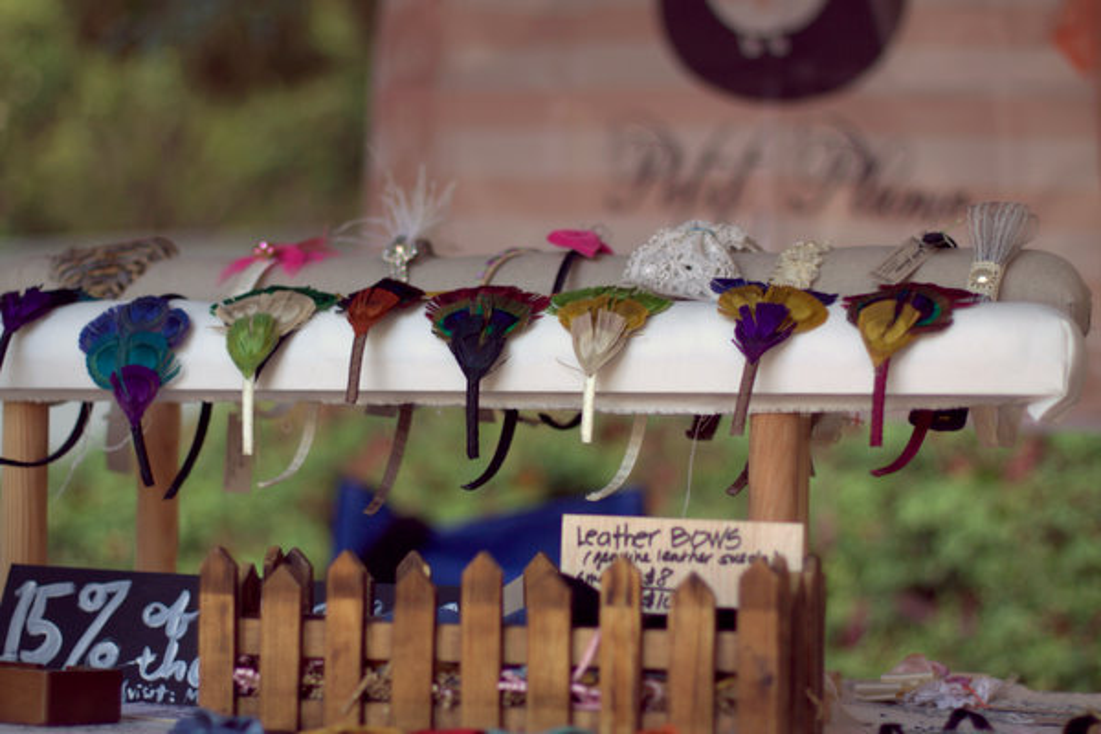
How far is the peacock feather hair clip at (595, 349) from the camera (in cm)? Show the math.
Edge pixels: (667, 298), (582, 442)
Physical size ≈ 9.8 cm
Apparent size = √((667 − 582)² + (442 − 298)²) = 167 px
Focal length ≈ 3710 px
Distance from the camera = focal length × physical size / apparent size = 3710 × 9.8 / 167 = 217.7 cm
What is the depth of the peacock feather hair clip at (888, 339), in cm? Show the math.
Edge pixels: (975, 293), (870, 445)
Physical size ≈ 10.5 cm
Apparent size = √((975 − 870)² + (445 − 293)²) = 185 px
Distance from the camera = focal length × physical size / apparent size = 3710 × 10.5 / 185 = 210.6 cm
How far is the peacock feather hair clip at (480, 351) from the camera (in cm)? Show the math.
Edge pixels: (543, 295), (469, 458)
Physical size ≈ 10.6 cm
Apparent size = √((543 − 469)² + (458 − 295)²) = 179 px
Distance from the camera = focal length × physical size / apparent size = 3710 × 10.6 / 179 = 219.7 cm
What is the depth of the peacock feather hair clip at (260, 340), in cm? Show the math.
Edge pixels: (333, 294), (243, 455)
Physical size ≈ 11.1 cm
Apparent size = √((333 − 243)² + (455 − 294)²) = 184 px
Distance from the camera = focal length × physical size / apparent size = 3710 × 11.1 / 184 = 223.8 cm
